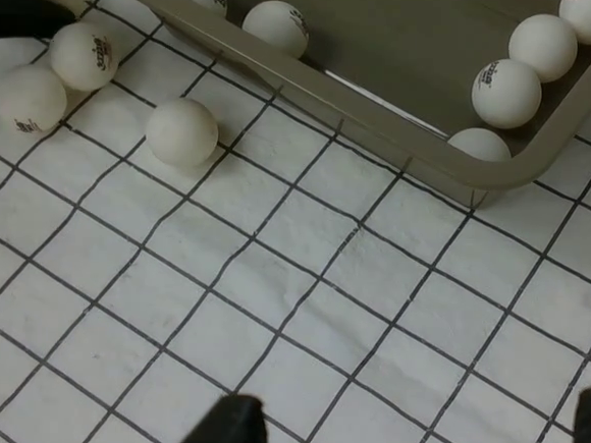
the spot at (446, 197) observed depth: 53 centimeters
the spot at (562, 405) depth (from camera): 46 centimeters
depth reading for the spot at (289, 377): 49 centimeters
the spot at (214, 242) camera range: 53 centimeters
